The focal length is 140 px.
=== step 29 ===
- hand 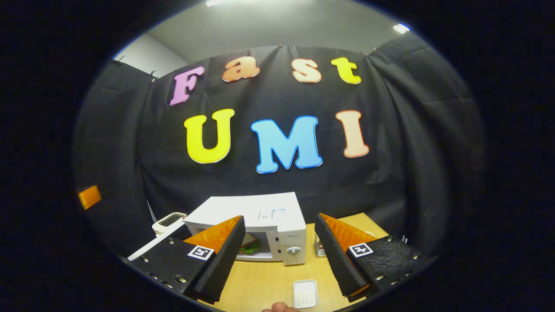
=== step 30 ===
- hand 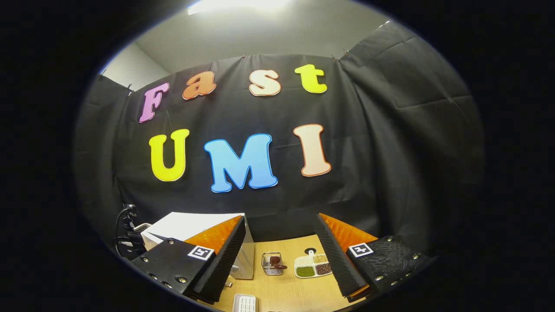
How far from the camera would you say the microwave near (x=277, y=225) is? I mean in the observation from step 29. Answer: 344 mm, roughly.
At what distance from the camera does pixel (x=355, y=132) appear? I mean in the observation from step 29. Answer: It's 683 mm away.
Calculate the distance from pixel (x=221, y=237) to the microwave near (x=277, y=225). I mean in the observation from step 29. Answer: It comes to 289 mm.
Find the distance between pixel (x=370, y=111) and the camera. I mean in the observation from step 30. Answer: Approximately 621 mm.
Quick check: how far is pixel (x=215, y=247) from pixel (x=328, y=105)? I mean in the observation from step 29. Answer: Roughly 800 mm in a straight line.
